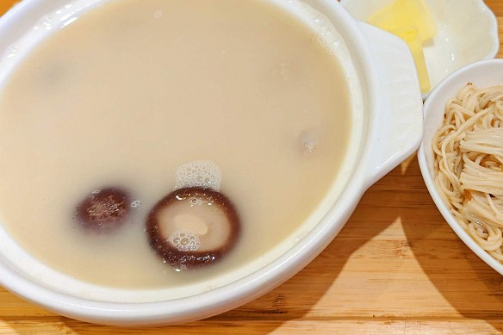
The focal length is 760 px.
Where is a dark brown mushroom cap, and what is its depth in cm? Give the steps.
Pixel: (193, 226)
Endpoints: (148, 234), (239, 219)
Apparent size = √((239 - 148)² + (234 - 219)²) = 92 px
Actual size ≈ 4.2 cm
Depth = focal length × actual size / apparent size = 760 × 4.2 / 92 = 34.7 cm
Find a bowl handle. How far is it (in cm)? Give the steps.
Pixel: (393, 102)
Endpoints: (391, 34), (394, 166)
Apparent size = √((394 - 391)² + (166 - 34)²) = 132 px
Actual size ≈ 6.1 cm
Depth = focal length × actual size / apparent size = 760 × 6.1 / 132 = 35.1 cm
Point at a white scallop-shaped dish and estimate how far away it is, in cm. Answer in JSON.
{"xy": [444, 9], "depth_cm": 47.9}
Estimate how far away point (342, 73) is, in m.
0.377
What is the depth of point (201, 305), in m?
0.313
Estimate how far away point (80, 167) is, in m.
0.359
